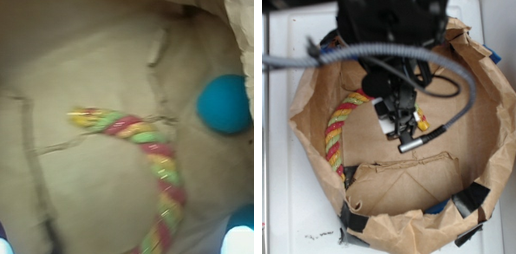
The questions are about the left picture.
The camera's distance to the spot at pixel (159, 19) comes out to 21.8 cm.
The distance from the camera to the spot at pixel (74, 69) is 21.9 cm.
From where the picture was taken, the teal-blue ball at (225, 103) is about 19.2 cm away.
From the lens, the spot at pixel (62, 141) is about 21.4 cm away.
